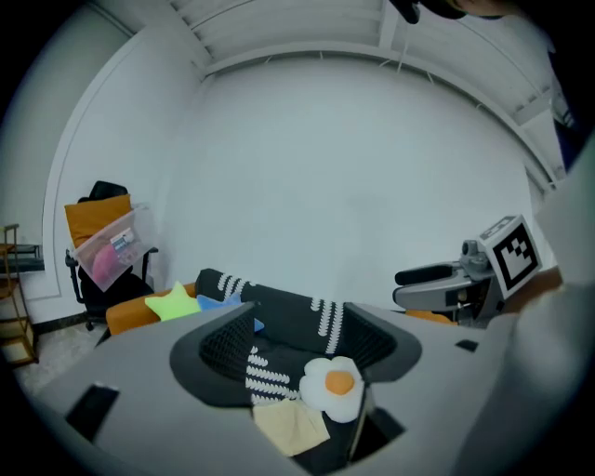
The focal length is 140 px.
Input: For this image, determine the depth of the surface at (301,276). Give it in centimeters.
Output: roughly 78.8 centimeters
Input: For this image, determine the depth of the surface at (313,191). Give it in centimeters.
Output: roughly 78.4 centimeters
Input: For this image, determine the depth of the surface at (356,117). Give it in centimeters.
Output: roughly 73.0 centimeters
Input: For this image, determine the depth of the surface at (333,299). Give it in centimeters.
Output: roughly 75.2 centimeters
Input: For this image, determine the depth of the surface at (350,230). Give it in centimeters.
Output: roughly 74.8 centimeters
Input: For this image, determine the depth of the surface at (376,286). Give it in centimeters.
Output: roughly 71.3 centimeters
